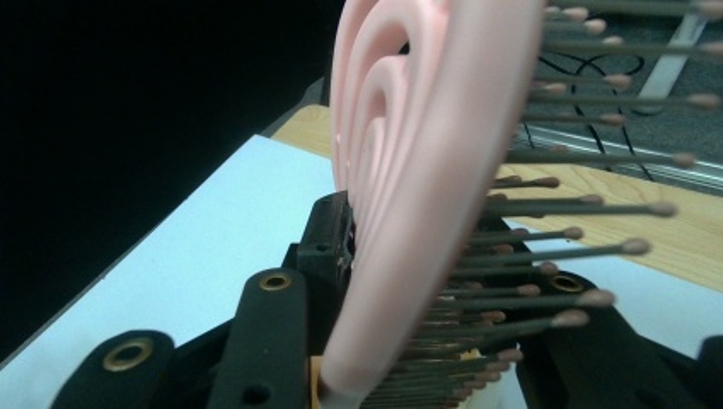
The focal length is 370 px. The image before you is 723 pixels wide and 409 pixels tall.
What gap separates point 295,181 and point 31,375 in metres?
0.32

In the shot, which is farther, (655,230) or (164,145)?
(164,145)

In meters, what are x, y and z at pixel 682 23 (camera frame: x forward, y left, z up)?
(1.200, -1.047, 0.589)

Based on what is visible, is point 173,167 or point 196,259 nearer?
point 196,259

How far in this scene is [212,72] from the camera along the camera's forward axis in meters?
1.00

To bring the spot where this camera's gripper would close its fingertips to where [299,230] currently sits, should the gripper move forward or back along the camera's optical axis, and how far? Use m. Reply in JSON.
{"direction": "forward", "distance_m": 0.258}

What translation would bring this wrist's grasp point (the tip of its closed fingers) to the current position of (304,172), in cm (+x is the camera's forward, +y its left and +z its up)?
(31.2, 7.3, 4.2)

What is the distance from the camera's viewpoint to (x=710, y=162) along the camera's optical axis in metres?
0.97

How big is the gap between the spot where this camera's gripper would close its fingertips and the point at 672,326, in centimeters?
22.5

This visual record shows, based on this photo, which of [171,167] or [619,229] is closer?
[619,229]

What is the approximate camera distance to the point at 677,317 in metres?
0.23

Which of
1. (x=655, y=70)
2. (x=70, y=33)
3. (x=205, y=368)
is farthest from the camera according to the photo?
(x=655, y=70)

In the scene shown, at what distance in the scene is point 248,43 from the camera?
3.461 feet

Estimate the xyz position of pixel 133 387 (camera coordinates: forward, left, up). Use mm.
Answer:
(50, 31, -25)

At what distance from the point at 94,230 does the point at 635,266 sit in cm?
106.4

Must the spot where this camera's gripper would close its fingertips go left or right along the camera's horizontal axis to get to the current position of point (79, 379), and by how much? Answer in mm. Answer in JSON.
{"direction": "left", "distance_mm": 48}

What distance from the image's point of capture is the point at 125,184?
0.92 m

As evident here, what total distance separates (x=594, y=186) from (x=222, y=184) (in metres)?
0.40

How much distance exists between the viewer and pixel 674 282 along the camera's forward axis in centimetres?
24.1

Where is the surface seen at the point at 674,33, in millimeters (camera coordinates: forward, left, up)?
(1255, -1067, 582)

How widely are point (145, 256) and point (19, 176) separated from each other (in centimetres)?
58.7

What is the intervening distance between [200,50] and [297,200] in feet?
2.53

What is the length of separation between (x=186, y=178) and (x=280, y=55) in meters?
0.47

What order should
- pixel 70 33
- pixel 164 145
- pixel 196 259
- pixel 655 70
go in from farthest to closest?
pixel 655 70 > pixel 164 145 > pixel 70 33 > pixel 196 259

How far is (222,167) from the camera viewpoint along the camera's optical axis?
47.9cm

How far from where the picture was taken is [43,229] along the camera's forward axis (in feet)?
2.69

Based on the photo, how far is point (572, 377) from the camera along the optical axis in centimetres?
5.3
